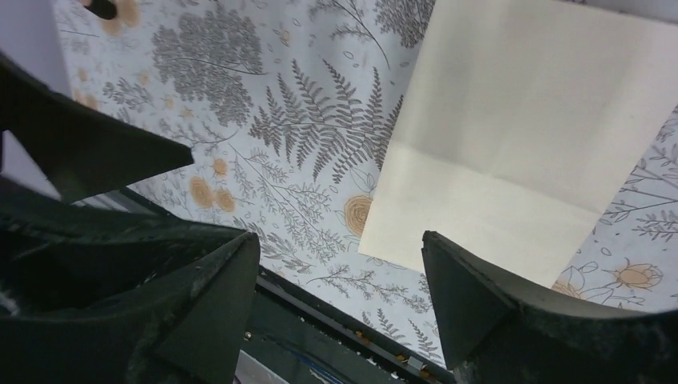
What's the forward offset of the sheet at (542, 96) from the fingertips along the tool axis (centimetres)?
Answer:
9.0 centimetres
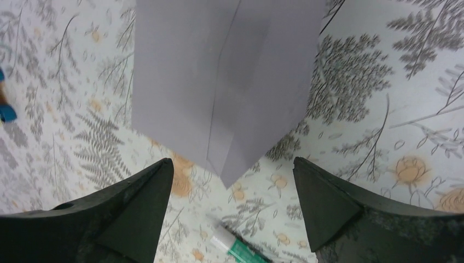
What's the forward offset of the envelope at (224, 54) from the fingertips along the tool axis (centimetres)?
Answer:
7.7 centimetres
